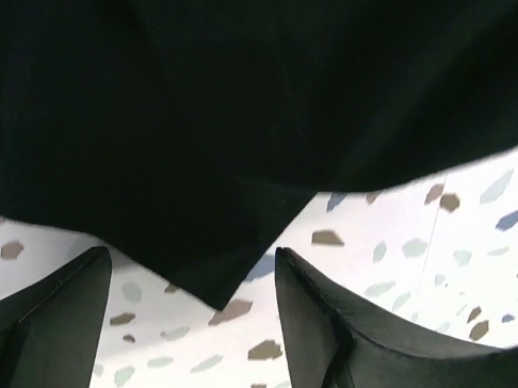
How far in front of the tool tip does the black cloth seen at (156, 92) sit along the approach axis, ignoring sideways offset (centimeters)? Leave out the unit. 2.4
